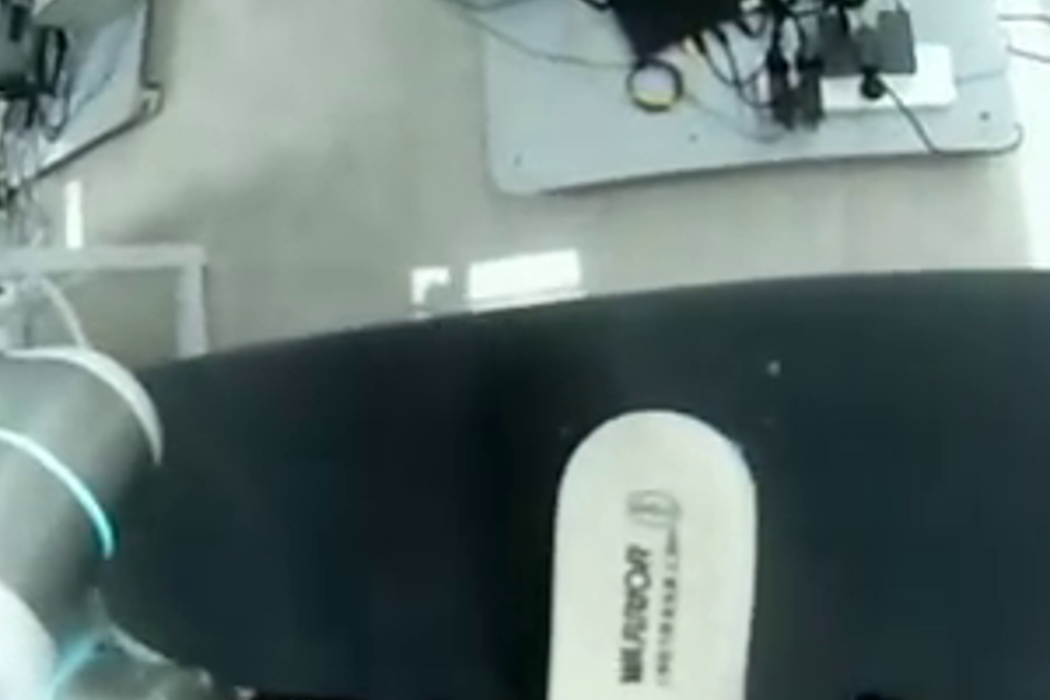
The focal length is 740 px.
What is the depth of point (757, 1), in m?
0.890
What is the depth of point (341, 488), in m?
0.492
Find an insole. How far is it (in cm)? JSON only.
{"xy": [652, 502], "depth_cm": 23.6}
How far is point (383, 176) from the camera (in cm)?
125.4
